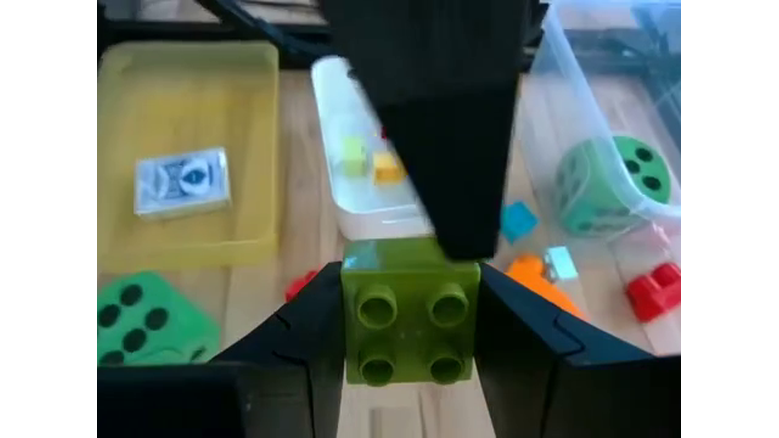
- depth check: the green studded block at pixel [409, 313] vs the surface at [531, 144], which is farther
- The surface at [531, 144].
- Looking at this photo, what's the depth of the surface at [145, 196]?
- 0.390 m.
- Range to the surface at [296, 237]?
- 0.408 m.
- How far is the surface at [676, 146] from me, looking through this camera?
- 0.508 m.
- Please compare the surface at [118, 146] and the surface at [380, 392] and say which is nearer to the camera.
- The surface at [380, 392].
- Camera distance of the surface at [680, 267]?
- 0.430 m.
